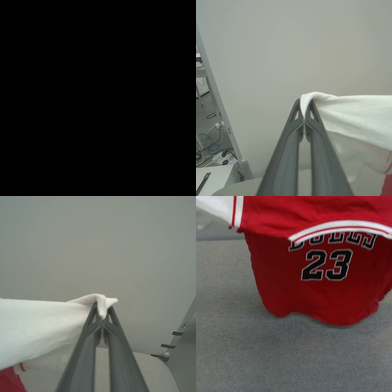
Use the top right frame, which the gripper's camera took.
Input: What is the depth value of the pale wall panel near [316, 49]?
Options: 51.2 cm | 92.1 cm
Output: 51.2 cm
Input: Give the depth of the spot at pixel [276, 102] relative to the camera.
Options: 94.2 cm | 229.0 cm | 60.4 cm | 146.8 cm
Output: 60.4 cm
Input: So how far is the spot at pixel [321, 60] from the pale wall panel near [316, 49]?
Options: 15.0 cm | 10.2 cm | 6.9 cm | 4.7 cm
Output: 4.7 cm
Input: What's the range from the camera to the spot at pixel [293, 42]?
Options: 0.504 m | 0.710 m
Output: 0.504 m
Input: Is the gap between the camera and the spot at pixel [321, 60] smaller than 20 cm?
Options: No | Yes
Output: No
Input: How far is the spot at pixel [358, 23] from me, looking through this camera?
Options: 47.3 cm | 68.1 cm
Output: 47.3 cm
